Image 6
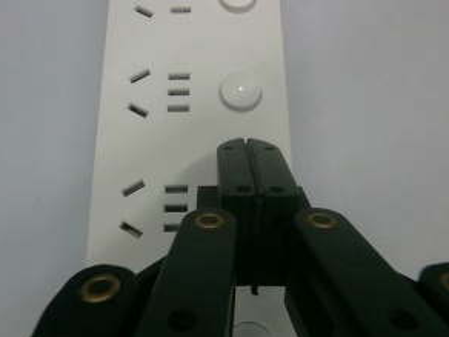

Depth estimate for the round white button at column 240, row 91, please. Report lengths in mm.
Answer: Depth: 122 millimeters.
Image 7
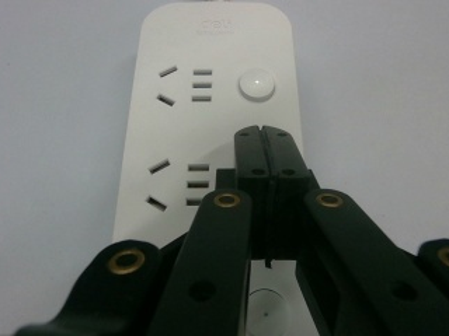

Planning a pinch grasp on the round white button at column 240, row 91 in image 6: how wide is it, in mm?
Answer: Around 15 millimeters, I'd say.
